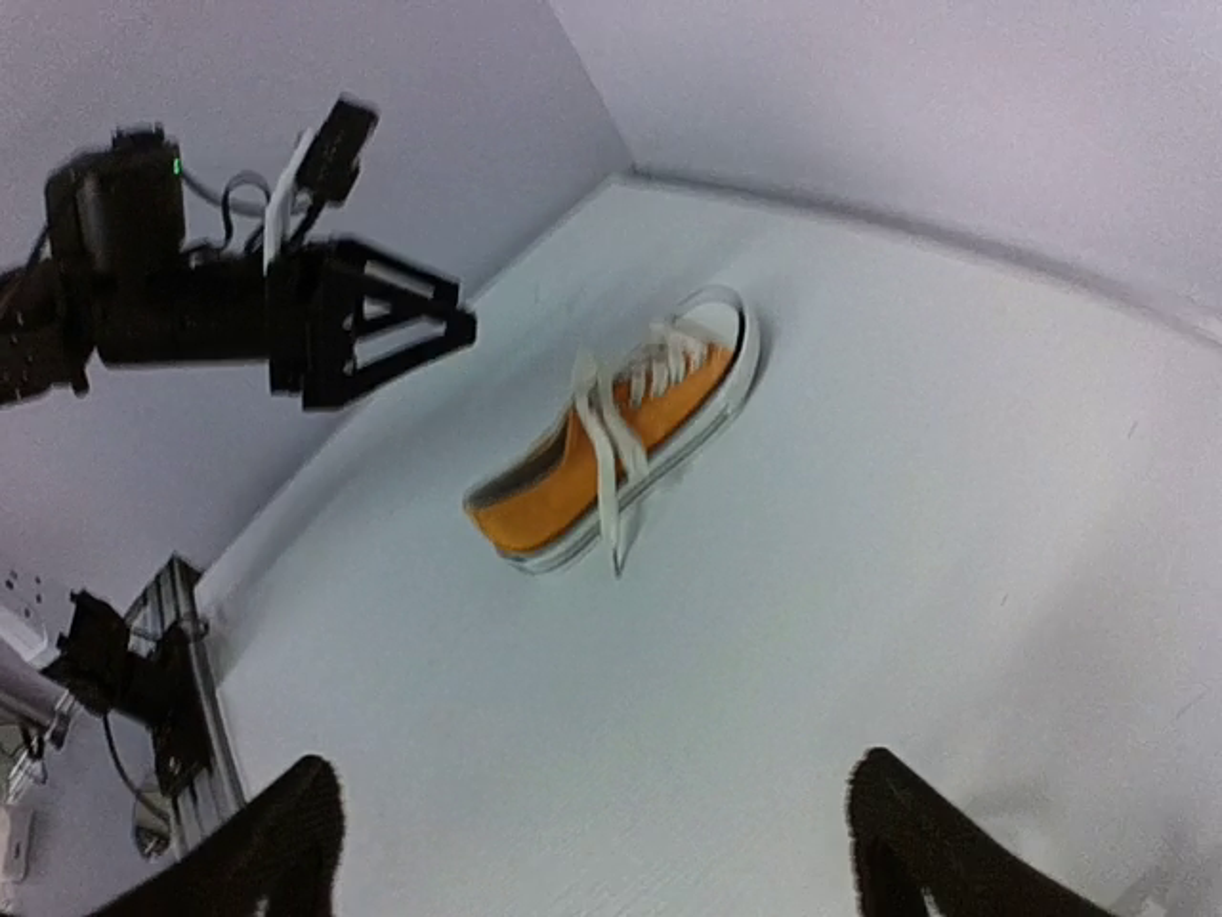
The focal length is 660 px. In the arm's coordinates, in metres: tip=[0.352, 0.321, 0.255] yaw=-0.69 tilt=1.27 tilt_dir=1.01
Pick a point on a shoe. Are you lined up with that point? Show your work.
Shoe: pixel (638, 419)
Spot straight below the gripper: (807, 904)
Error right in the picture ≈ -0.055 m
Error up in the picture ≈ 0.324 m
Picture right, in the arm's axes = (cos(yaw), sin(yaw)) = (cos(-0.69), sin(-0.69)) = (0.771, -0.637)
Picture up, in the arm's axes = (-sin(yaw), cos(yaw)) = (0.637, 0.771)
Move = error right × picture right + error up × picture up = -0.055 × (0.771, -0.637) + 0.324 × (0.637, 0.771) = (0.164, 0.285) m
Target = tip + move = (0.352, 0.321) + (0.164, 0.285) = (0.516, 0.606) m
Length of the move = √(0.164² + 0.285²) = 0.329 m
Lined up (within 0.02 m)? 0.329 ≥ 0.02, so no
